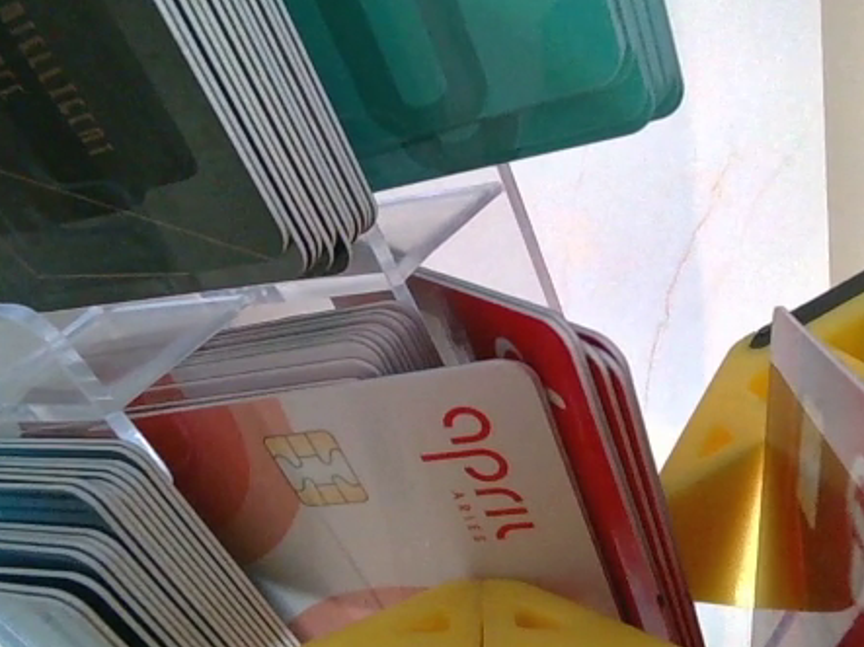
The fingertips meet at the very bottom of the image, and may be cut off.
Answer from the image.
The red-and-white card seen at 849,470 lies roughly 0.05m from the fingertips.
